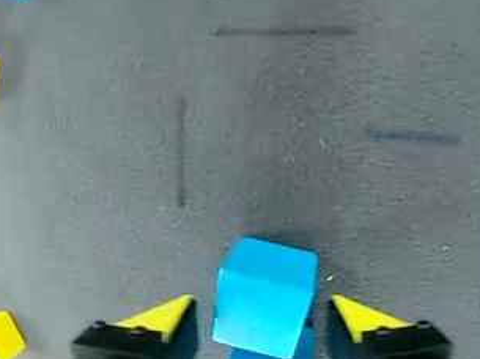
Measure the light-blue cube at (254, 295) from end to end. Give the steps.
Real span ≈ 2.9 cm
Edge pixels: (217, 286), (309, 308)
Apparent span = sqrt((309 - 217)^2 + (308 - 286)^2) = 95 px
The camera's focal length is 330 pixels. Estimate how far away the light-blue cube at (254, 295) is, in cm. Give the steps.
Depth = focal length * real span / apparent span = 330 * 2.9 / 95 = 10.1 cm
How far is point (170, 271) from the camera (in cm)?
13.6
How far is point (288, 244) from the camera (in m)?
0.126
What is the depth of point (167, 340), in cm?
7.8
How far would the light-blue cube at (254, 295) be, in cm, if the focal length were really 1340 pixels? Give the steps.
Depth = focal length * real span / apparent span = 1340 * 2.9 / 95 = 40.9 cm
